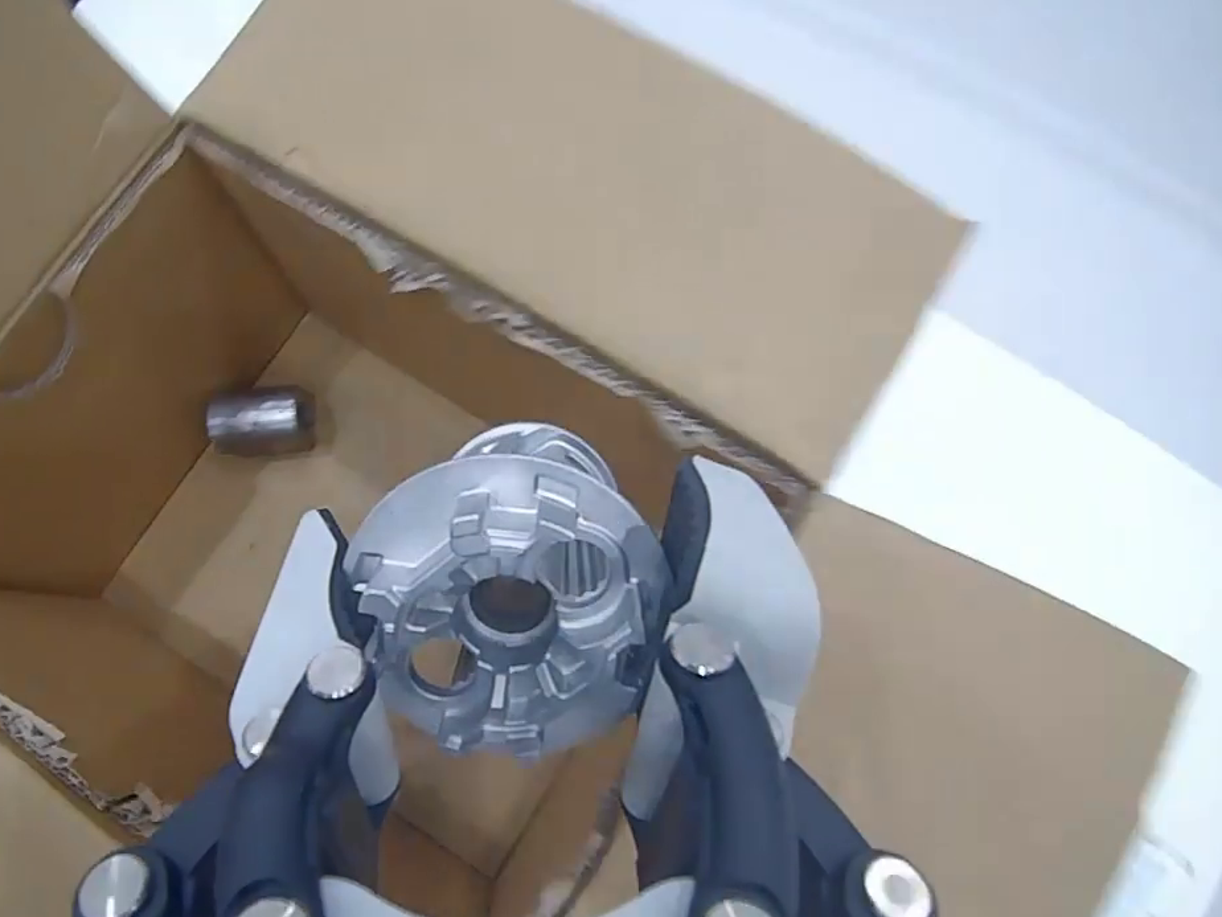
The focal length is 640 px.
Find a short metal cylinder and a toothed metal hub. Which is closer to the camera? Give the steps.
Short metal cylinder: pixel (274, 417), depth: about 36.3 cm
Toothed metal hub: pixel (509, 582), depth: about 11.0 cm
Depths: 11.0 < 36.3
Closer: toothed metal hub
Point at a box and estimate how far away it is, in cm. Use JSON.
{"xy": [439, 199], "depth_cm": 24.4}
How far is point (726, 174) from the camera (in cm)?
24.0
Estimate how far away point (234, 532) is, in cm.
37.9
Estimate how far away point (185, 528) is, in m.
0.380
